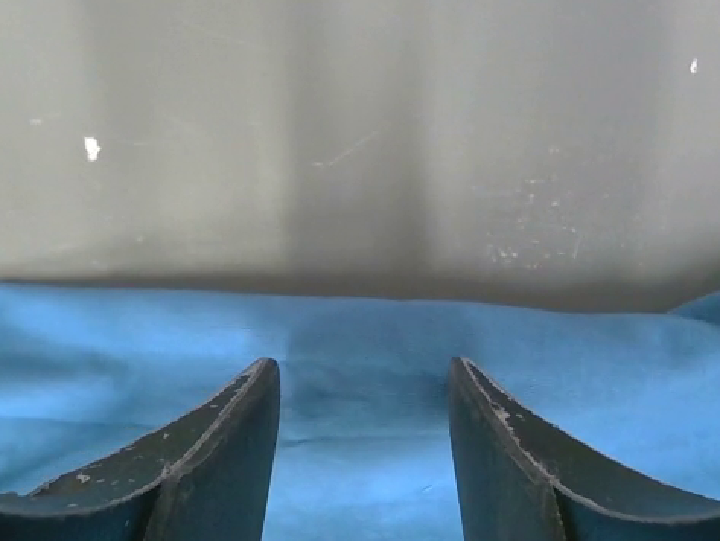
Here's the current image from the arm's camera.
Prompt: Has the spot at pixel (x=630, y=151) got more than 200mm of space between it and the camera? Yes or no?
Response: No.

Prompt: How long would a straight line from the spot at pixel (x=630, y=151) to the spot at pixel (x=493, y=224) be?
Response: 42mm.

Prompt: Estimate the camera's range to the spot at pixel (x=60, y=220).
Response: 179mm.

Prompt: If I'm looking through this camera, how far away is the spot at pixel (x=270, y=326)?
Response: 172mm.

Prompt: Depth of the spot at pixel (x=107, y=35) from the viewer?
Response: 165mm.

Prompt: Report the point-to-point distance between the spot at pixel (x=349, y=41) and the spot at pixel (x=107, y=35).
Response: 66mm.

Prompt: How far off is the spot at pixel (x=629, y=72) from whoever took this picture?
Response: 158mm.

